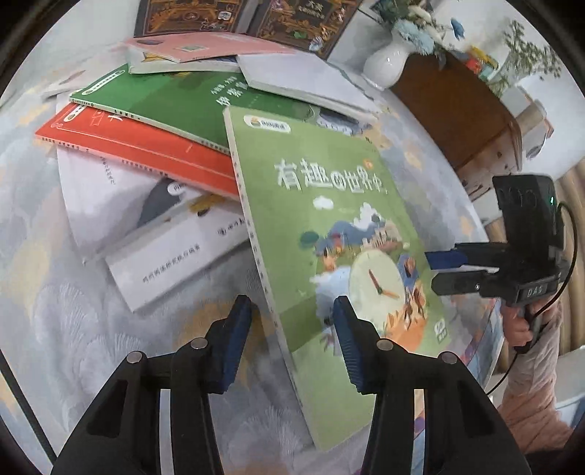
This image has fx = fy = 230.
Out of the white booklet at column 168, row 263 and the green book at column 329, row 204, which is closer in?
(A) the green book
(B) the white booklet
(B)
need distance the white booklet at column 168, row 263 to the point at column 162, row 278
9 mm.
Tell me if the red book at column 138, row 141 is nearer to the camera than 200 mm.
(A) Yes
(B) No
(A)
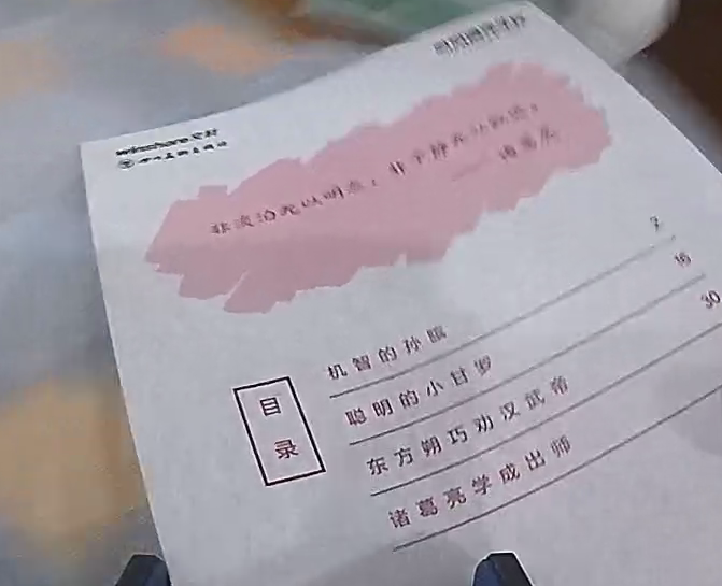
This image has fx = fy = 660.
Out of the thin white book at column 436, row 370 and the point at column 26, row 565, which is closer in?
(A) the point at column 26, row 565
(B) the thin white book at column 436, row 370
(A)
need distance the thin white book at column 436, row 370 to the point at column 26, row 565
(A) 52 mm
(B) 106 mm
(C) 215 mm
(D) 437 mm
(B)
Tell me if the point at column 225, row 363 is nearer to the camera than 120 mm.
(A) No
(B) Yes
(A)
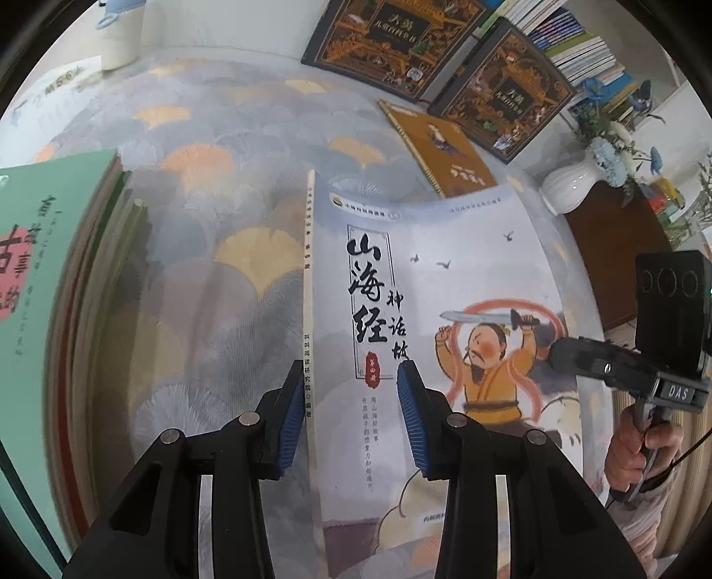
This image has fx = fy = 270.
need distance the patterned counter at column 214, row 214 to the pale grey paperback at column 445, row 286
(A) 37 mm
(B) 75 mm
(C) 153 mm
(D) 18 mm
(C)
Tell me if the pale grey paperback at column 445, row 286 is nearer to the camera than 100 mm.
(A) Yes
(B) No
(B)
